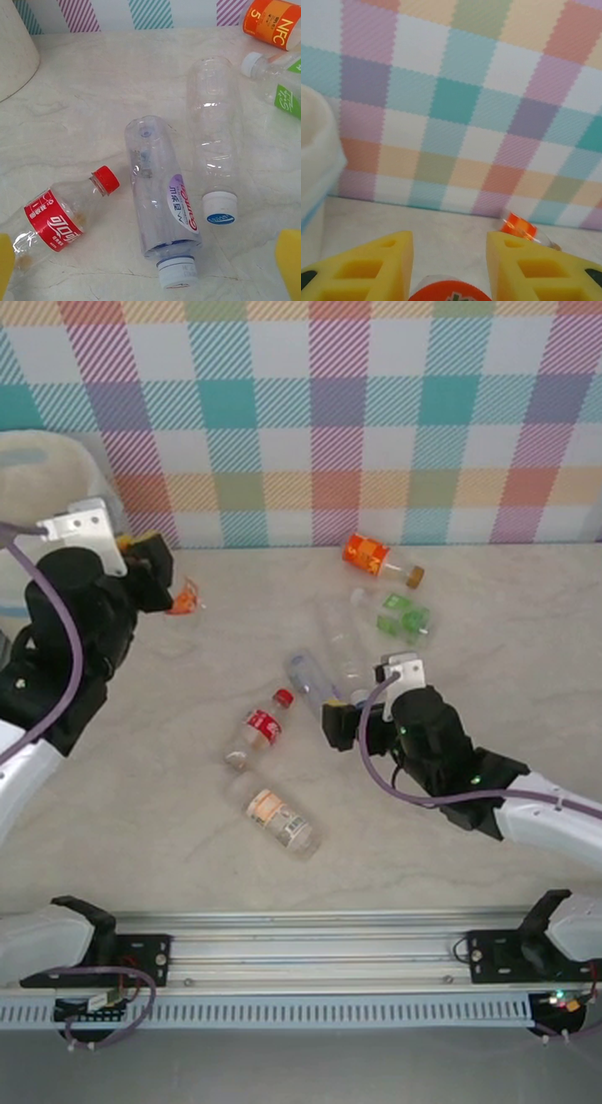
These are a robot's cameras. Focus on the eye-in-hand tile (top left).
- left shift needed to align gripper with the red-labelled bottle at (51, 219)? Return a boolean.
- True
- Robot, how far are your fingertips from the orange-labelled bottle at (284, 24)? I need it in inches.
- 15.6 inches
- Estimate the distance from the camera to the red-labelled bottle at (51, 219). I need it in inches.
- 10.0 inches
